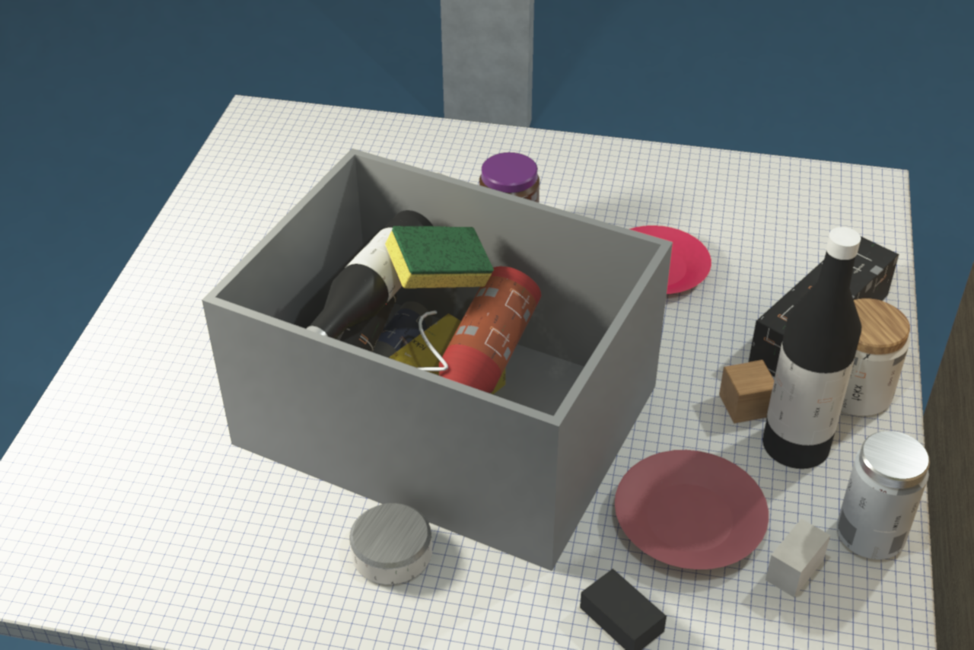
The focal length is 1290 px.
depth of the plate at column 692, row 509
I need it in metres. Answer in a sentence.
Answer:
Its depth is about 1.39 m.
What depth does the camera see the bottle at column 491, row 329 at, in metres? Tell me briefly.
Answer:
Looks like 1.40 m.
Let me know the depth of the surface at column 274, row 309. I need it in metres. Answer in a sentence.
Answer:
The surface at column 274, row 309 sits about 1.44 m away.
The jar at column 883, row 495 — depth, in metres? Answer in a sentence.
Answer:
The camera is 1.27 m from the jar at column 883, row 495.
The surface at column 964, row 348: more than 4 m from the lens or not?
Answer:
no
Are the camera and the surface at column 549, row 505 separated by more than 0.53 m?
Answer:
yes
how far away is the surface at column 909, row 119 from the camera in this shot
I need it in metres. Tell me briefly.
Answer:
Roughly 3.49 m.
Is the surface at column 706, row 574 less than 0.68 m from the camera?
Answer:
no
